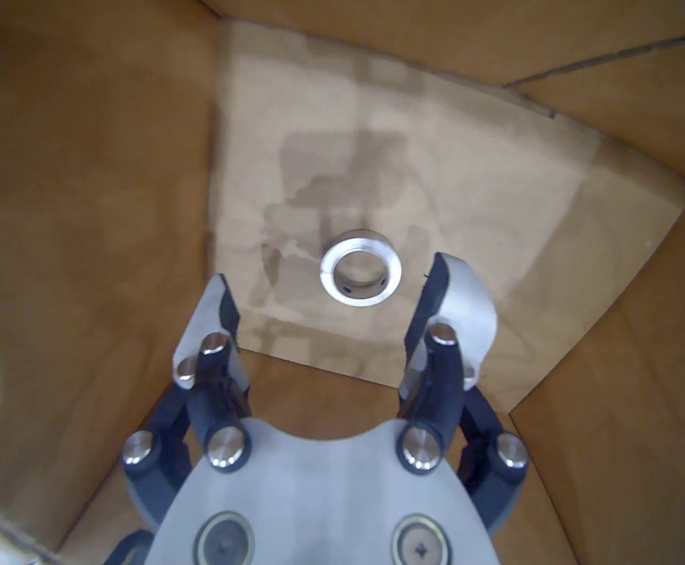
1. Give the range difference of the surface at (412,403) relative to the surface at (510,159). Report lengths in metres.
Roughly -0.062 m.
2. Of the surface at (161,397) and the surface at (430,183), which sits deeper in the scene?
The surface at (161,397).
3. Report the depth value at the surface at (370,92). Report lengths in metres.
Roughly 0.126 m.
